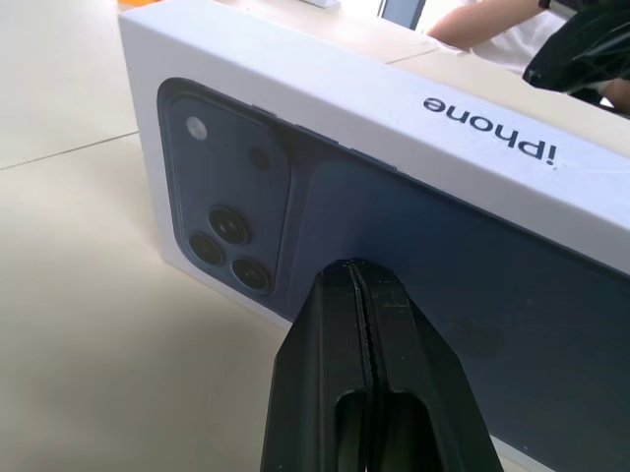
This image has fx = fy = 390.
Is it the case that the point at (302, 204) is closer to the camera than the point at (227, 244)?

yep

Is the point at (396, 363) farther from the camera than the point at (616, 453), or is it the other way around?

The point at (616, 453), by depth.

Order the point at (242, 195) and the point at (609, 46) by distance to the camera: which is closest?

The point at (242, 195), it seems.

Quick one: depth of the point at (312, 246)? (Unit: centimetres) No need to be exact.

The depth is 10 centimeters.

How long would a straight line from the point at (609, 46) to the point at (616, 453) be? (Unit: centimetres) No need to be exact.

approx 16 centimeters

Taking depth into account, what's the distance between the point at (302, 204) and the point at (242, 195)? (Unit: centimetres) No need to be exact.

Roughly 2 centimeters in a straight line.

